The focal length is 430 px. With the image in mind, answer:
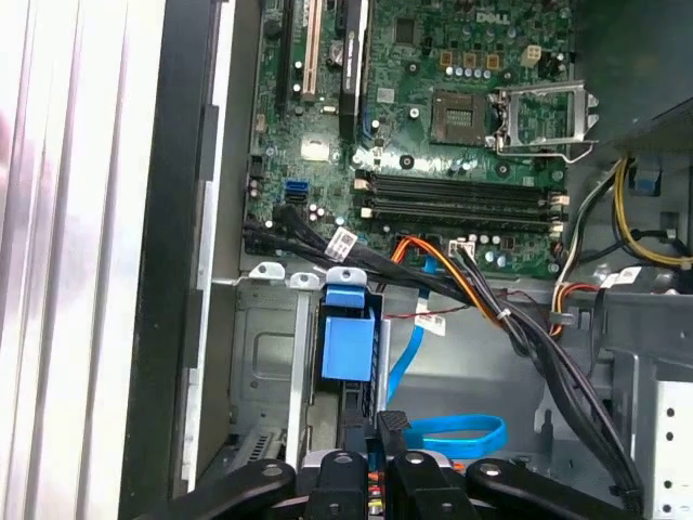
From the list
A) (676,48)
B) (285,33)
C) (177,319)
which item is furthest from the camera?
(285,33)

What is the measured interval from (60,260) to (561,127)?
41.1 centimetres

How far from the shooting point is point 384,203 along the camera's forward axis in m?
0.32

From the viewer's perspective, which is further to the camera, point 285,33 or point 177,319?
point 285,33

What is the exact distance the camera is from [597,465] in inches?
10.94

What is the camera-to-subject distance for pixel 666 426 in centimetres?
18.0

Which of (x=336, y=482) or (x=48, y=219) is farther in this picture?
(x=48, y=219)

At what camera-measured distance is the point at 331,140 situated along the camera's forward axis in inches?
13.02

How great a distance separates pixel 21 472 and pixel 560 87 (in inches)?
20.00

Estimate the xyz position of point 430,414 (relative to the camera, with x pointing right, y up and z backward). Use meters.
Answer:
(0.068, -0.118, -0.339)

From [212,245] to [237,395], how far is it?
0.20 m

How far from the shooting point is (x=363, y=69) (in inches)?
10.34

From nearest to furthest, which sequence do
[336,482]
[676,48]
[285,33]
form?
[336,482]
[676,48]
[285,33]

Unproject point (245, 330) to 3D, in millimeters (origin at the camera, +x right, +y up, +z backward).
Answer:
(-77, -52, -336)

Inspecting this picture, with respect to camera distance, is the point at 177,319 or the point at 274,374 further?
the point at 274,374

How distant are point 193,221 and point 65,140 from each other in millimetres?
257

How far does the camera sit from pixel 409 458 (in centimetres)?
11.5

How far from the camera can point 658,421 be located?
0.18 m

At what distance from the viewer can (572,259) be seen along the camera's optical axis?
0.32m

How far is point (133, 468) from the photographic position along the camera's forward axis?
0.16m

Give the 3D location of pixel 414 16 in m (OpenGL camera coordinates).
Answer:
(0.056, 0.196, -0.337)

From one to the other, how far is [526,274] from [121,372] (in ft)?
1.07

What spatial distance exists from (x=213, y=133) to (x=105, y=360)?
24.8cm
